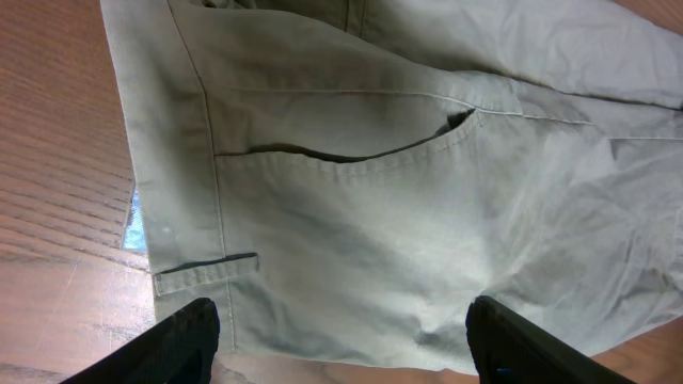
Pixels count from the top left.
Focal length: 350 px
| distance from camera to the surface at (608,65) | 0.31 m |
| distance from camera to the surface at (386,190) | 0.24 m |
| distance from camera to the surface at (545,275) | 0.32 m |
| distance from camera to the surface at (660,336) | 0.41 m |
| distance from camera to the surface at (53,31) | 0.17 m |
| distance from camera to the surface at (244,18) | 0.19 m |
